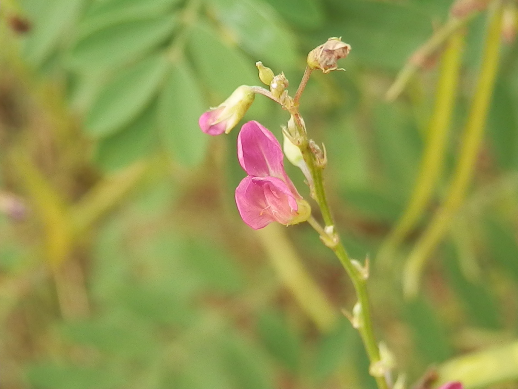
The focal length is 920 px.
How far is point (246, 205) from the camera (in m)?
0.09
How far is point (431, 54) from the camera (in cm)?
13.5
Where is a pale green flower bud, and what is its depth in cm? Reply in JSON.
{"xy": [227, 112], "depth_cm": 9.3}
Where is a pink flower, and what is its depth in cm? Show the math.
Location: (265, 181)
Opposite edges: (248, 122), (279, 222)
Size in pixels = √((279 - 248)² + (222 - 122)²) = 105 px
Real size ≈ 1.0 cm
Depth = focal length × real size / size in pixels = 920 × 1.0 / 105 = 8.8 cm
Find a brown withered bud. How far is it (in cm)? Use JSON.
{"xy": [328, 55], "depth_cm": 8.5}
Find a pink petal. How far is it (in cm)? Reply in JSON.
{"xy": [264, 202], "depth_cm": 9.0}
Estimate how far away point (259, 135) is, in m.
0.09
